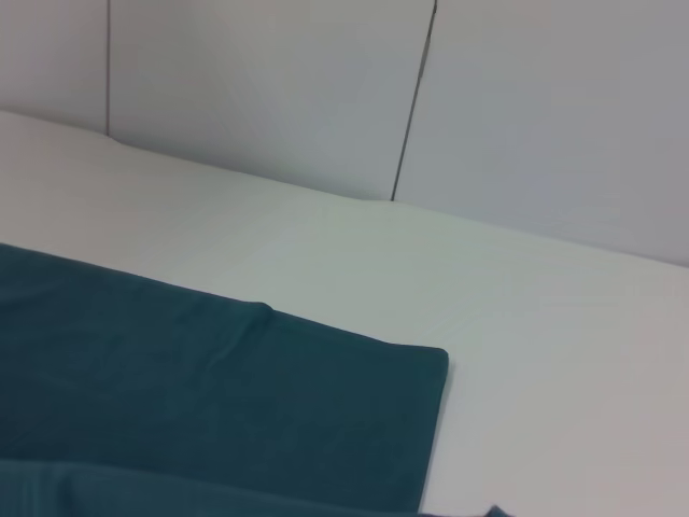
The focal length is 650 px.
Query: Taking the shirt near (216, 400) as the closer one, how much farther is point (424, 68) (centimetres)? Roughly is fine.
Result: 30
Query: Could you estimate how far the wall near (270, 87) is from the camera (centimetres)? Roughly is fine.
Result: 79
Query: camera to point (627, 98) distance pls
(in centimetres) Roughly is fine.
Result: 73
